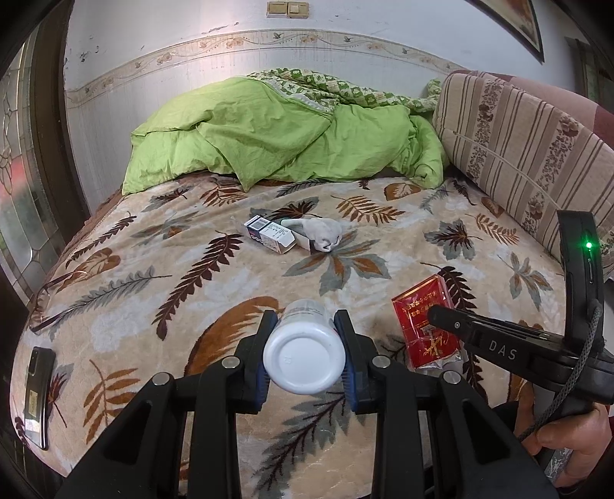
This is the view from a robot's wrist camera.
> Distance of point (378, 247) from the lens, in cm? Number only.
40
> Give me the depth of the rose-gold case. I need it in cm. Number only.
Not in frame
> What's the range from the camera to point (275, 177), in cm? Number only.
63
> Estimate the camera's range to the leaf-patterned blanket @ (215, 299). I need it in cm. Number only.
29
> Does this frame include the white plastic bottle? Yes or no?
Yes
